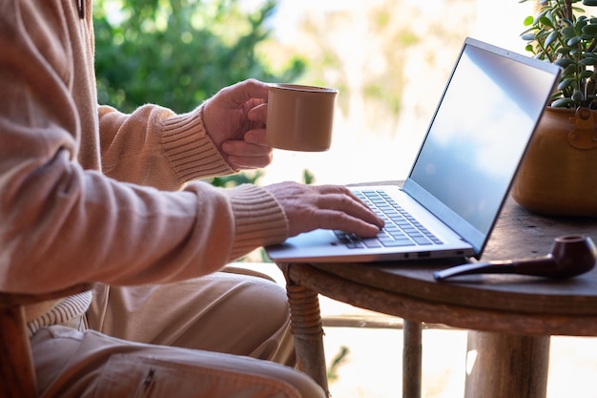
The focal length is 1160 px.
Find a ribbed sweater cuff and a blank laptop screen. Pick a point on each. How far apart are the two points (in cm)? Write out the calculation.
Ribbed sweater cuff: at (192, 148), depth ≈ 168.1 cm
Blank laptop screen: at (481, 133), depth ≈ 145.3 cm
Difference in the image plane ≈ 38.1 cm
Depth difference = 168.1 - 145.3 = 22.8 cm
Distance = √(difference in the image plane² + depth difference²) = √(38.1² + 22.8²) = 44.4 cm
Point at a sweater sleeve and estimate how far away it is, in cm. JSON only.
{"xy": [158, 147], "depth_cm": 170.0}
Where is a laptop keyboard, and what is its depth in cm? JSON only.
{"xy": [393, 226], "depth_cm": 144.7}
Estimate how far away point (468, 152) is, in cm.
147.3
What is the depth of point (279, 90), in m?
1.523
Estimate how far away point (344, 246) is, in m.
1.374
